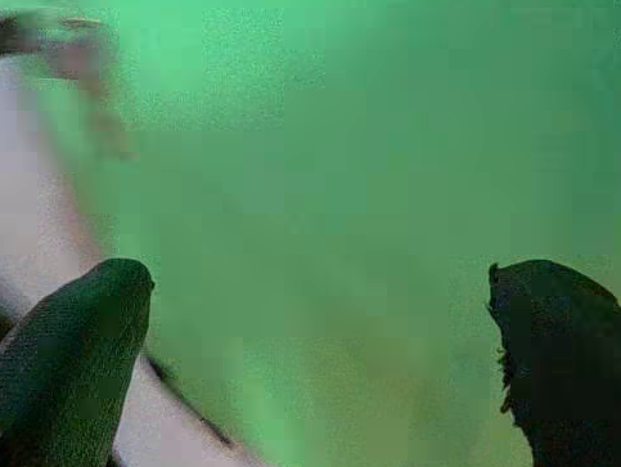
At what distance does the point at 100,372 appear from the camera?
2.84 inches

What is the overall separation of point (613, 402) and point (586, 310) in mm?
13

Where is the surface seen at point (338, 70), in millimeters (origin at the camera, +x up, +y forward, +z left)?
(38, 122, -6)

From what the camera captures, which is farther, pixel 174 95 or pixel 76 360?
pixel 174 95

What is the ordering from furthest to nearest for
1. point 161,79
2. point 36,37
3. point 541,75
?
point 36,37
point 161,79
point 541,75

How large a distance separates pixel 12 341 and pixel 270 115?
95mm

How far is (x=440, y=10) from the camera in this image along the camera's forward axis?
10.1cm

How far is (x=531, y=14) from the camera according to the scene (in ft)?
0.298

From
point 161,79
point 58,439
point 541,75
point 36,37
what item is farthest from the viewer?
point 36,37

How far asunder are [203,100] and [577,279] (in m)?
0.117

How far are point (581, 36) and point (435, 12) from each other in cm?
2.7

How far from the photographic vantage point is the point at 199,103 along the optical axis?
163 mm

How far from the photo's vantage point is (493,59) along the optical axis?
9.9cm

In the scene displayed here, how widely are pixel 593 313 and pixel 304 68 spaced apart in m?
0.084

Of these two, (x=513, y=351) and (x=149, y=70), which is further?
(x=149, y=70)

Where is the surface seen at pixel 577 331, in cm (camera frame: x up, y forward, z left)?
(-1.4, 7.7, -3.8)

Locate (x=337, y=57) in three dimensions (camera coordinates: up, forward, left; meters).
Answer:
(0.041, 0.120, -0.006)

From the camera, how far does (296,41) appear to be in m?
0.126

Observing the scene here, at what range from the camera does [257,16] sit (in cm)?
12.9

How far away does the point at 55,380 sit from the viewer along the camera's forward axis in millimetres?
62

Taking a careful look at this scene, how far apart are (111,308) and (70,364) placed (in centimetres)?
1.5

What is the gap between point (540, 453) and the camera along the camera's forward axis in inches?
3.41

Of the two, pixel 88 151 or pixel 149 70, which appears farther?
pixel 88 151
